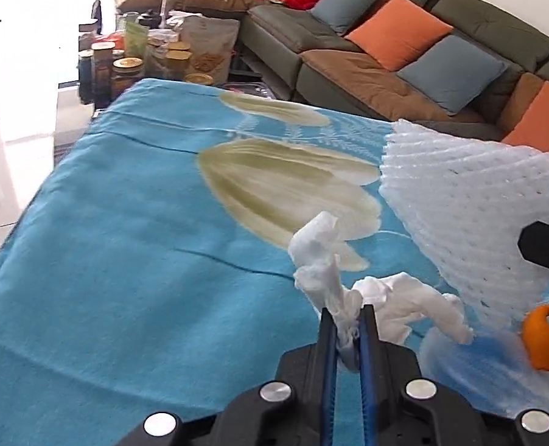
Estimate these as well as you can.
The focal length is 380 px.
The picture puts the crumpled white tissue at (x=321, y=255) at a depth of 4.3 inches.
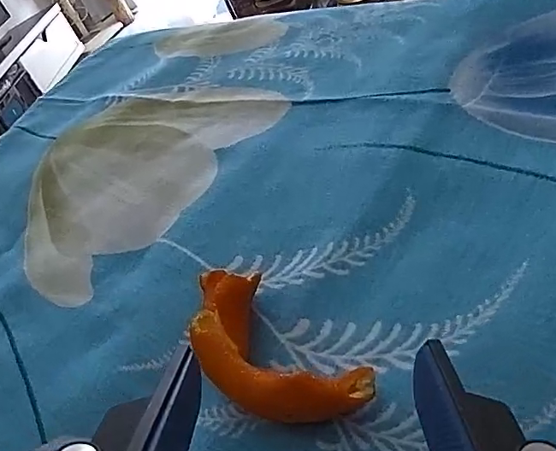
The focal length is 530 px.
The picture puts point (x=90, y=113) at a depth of 12.9 inches.
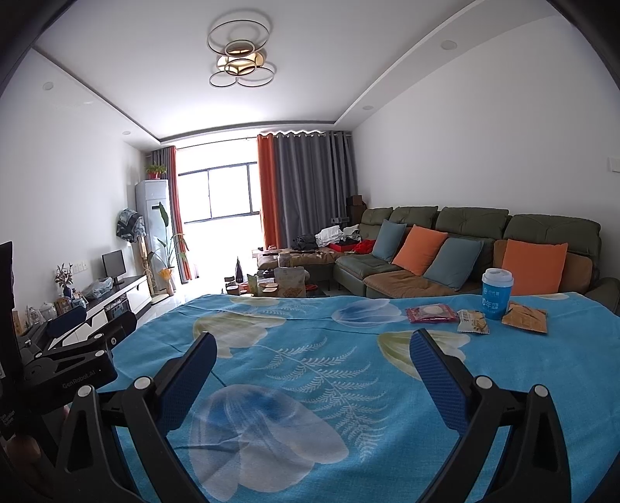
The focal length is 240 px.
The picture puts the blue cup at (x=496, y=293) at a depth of 11.5 inches.
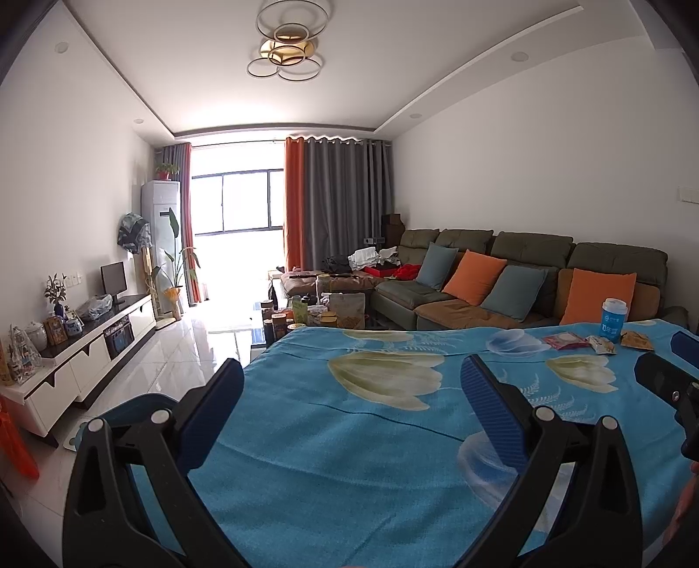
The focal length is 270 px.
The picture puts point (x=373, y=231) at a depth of 154.9 inches.
